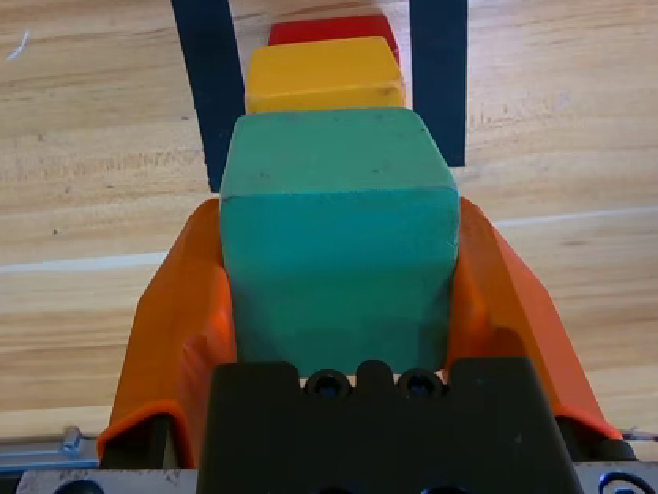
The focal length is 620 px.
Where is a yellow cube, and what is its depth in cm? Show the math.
Location: (335, 74)
Endpoints: (247, 78), (399, 71)
Apparent size = √((399 - 247)² + (78 - 71)²) = 152 px
Physical size ≈ 4.0 cm
Distance = focal length · physical size / apparent size = 620 · 4.0 / 152 = 16.3 cm
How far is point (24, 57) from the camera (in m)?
0.228
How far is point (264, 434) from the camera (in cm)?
7.2
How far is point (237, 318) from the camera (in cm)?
11.9
